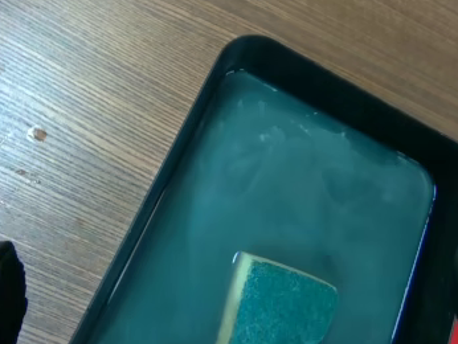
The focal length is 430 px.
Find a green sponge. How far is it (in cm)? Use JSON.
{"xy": [282, 302], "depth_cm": 23.0}
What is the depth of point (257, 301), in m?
0.228
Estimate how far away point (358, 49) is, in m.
0.319
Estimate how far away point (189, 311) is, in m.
0.244
